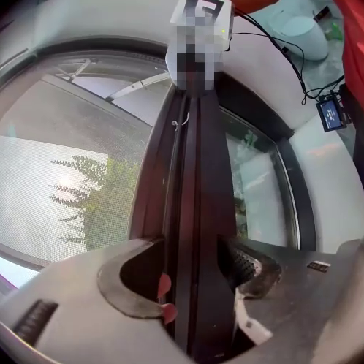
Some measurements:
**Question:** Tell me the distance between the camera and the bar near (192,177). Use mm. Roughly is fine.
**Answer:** 120

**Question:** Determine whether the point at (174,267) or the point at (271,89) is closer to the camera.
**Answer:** point at (174,267)

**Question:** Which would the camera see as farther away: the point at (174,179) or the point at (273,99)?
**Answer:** point at (273,99)

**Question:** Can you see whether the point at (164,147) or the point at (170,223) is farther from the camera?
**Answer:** point at (164,147)

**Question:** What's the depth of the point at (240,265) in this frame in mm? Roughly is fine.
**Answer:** 59

